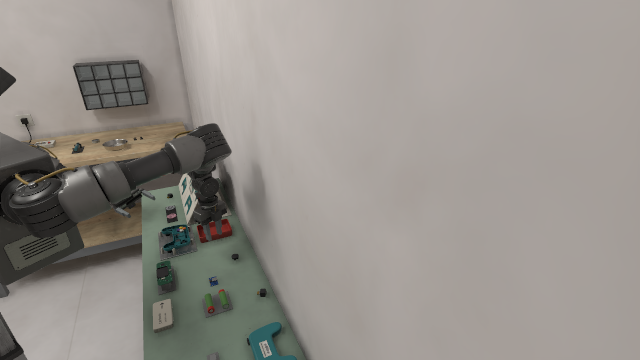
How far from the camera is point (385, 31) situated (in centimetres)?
36.2

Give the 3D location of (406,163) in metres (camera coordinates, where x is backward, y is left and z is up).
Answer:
(-0.373, -0.094, 0.018)

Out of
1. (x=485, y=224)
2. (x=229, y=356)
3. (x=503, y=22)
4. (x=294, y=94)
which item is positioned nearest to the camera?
(x=503, y=22)

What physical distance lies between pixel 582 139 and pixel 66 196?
85.3cm

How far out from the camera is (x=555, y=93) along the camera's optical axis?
8.65 inches

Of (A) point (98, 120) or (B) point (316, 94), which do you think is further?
(A) point (98, 120)

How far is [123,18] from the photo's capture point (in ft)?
7.969

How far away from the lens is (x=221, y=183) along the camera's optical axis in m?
1.869

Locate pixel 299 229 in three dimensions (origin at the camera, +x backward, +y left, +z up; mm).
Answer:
(-769, 46, -111)

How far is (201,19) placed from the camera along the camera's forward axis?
1.441 meters

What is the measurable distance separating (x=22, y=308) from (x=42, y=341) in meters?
0.394

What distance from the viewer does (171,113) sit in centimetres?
281.1

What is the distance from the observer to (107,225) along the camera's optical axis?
2.610 meters

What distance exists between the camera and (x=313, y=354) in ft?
2.840

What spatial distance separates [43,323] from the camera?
6.869 ft

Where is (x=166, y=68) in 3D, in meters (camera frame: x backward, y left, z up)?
(-2.667, 1.190, 0.865)

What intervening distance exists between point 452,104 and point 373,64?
127mm

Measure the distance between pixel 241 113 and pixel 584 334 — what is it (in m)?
1.004

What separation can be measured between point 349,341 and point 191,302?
2.213 ft

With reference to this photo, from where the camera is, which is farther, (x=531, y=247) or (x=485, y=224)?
(x=485, y=224)

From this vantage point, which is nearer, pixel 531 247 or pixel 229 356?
pixel 531 247

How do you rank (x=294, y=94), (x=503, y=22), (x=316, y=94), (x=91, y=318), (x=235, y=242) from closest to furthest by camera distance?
1. (x=503, y=22)
2. (x=316, y=94)
3. (x=294, y=94)
4. (x=235, y=242)
5. (x=91, y=318)

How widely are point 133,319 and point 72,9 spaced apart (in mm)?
2065
